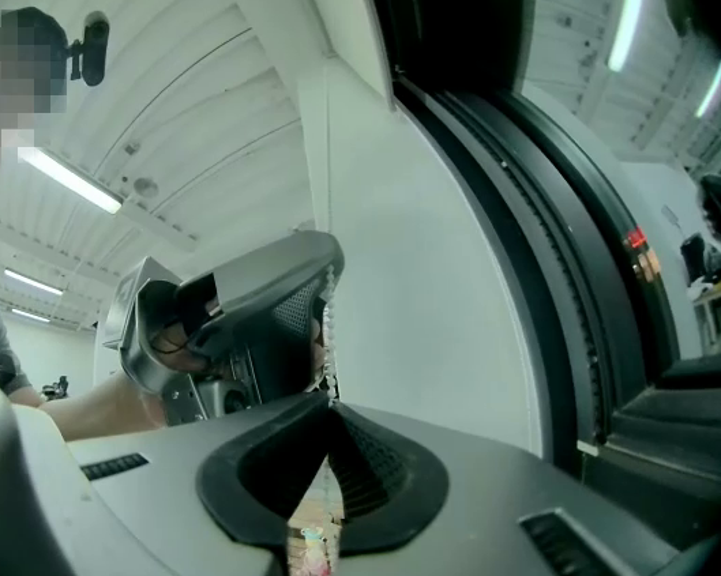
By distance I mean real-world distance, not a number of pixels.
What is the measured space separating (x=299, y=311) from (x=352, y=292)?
145mm

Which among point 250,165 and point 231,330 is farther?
point 250,165

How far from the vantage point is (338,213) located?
0.330m

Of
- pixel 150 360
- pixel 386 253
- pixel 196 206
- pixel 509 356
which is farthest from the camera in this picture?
pixel 196 206

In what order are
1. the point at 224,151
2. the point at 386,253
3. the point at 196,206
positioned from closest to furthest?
1. the point at 386,253
2. the point at 224,151
3. the point at 196,206

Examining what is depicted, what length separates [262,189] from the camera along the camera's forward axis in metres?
1.655

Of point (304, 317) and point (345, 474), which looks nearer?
point (345, 474)

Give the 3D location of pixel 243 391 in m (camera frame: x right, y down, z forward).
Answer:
(-0.080, 0.073, 0.119)

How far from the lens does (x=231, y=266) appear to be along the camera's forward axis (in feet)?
0.347

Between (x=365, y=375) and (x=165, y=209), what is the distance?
2384 millimetres

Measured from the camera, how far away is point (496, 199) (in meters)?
0.255

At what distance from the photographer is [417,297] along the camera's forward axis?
25.7 cm

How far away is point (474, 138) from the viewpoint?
25.2cm

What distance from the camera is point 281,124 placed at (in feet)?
3.863

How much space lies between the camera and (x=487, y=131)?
0.246 meters

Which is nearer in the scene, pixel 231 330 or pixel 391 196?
pixel 231 330

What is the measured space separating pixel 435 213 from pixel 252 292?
0.285m

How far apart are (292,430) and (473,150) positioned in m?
0.389

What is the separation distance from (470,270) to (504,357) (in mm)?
114

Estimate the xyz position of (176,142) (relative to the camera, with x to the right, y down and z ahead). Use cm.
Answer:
(-126.9, -109.4, 94.9)

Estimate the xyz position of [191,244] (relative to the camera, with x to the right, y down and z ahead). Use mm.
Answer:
(-1938, -540, 1891)

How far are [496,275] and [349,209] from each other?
236 millimetres

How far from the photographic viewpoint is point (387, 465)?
64mm
